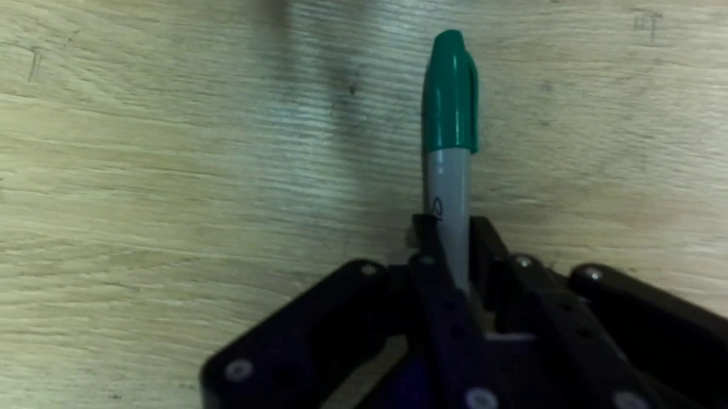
Point to the green cap, then give the depth in cm.
Answer:
(450, 103), 16.7 centimeters
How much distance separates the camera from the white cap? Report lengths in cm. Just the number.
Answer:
not in view
What's the distance from my viewpoint to pixel (151, 76)? Report lengths in cm. Just the number.
Answer:
18.6
